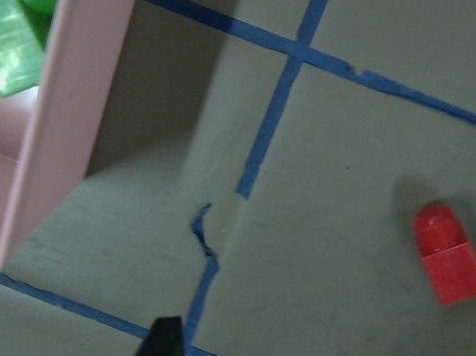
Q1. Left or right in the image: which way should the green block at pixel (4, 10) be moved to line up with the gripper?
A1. right

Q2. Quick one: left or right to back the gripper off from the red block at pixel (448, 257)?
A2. left

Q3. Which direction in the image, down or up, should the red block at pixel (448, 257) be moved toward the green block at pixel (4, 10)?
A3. up

